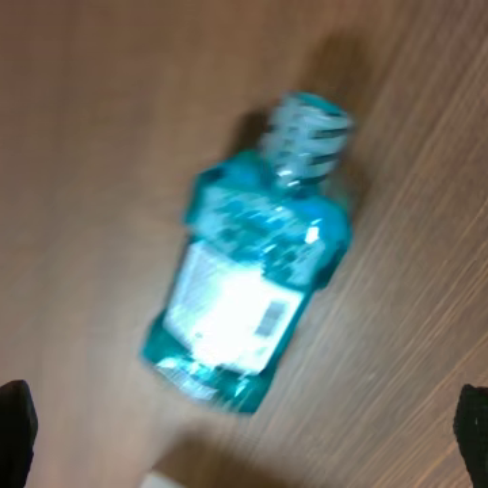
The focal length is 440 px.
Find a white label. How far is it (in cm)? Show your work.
Location: (231, 311)
Edges: (175, 286), (279, 338)
Size in pixels = √((279 − 175)² + (338 − 286)²) = 116 px
Physical size ≈ 5.8 cm
Depth = focal length × physical size / size in pixels = 440 × 5.8 / 116 = 22.0 cm
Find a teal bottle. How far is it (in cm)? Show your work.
Location: (267, 243)
Edges: (187, 209), (323, 285)
Size in pixels = √((323 − 187)² + (285 − 209)²) = 156 px
Physical size ≈ 7.0 cm
Depth = focal length × physical size / size in pixels = 440 × 7.0 / 156 = 19.7 cm
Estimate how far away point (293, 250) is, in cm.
18.7
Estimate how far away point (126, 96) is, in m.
0.225
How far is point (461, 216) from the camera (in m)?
0.197
